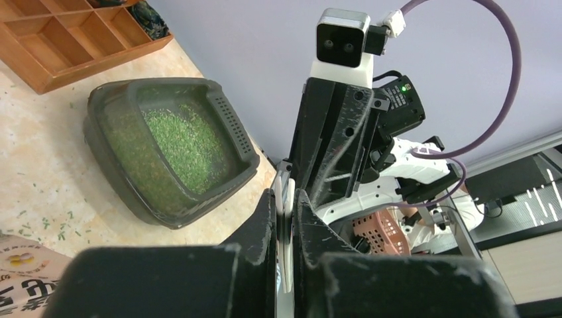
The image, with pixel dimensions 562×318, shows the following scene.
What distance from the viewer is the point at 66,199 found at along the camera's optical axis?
1.292 ft

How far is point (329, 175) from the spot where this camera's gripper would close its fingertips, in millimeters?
104

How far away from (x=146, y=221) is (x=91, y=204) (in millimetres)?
83

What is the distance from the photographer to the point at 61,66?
463 mm

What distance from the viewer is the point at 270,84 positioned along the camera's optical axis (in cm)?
86.1

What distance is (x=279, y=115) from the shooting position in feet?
2.976

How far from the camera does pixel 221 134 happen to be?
69.8 cm

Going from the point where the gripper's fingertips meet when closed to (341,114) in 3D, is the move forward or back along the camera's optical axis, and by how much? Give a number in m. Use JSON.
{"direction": "forward", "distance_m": 0.096}

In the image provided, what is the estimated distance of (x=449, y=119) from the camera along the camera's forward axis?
79.4 centimetres

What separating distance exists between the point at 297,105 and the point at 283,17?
248 millimetres

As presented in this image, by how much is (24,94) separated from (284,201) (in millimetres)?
483

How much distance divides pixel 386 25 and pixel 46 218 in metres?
0.457

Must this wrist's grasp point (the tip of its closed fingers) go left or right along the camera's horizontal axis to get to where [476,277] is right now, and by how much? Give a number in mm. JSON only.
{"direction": "right", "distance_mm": 22}

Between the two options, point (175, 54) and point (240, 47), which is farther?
point (240, 47)

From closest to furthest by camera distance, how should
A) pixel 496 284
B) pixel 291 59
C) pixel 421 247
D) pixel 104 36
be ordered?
pixel 496 284, pixel 104 36, pixel 291 59, pixel 421 247

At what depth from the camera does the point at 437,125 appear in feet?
2.652

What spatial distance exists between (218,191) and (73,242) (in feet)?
0.698

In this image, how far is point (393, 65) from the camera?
2.461 feet

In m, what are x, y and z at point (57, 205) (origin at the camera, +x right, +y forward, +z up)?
(-0.308, 0.383, -0.063)

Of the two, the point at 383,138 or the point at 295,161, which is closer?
the point at 295,161

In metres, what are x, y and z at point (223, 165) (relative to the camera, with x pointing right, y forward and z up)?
(-0.152, 0.703, -0.015)

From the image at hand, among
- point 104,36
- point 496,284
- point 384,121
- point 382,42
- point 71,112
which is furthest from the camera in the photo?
point 104,36

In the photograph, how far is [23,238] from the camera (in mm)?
329

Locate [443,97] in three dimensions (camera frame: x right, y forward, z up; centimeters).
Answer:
(42.6, 76.6, 16.7)

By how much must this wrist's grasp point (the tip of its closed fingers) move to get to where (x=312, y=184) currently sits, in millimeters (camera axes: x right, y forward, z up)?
(20, 67, 0)

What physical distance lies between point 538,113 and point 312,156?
83.6 cm

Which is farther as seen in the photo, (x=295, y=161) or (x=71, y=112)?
(x=71, y=112)
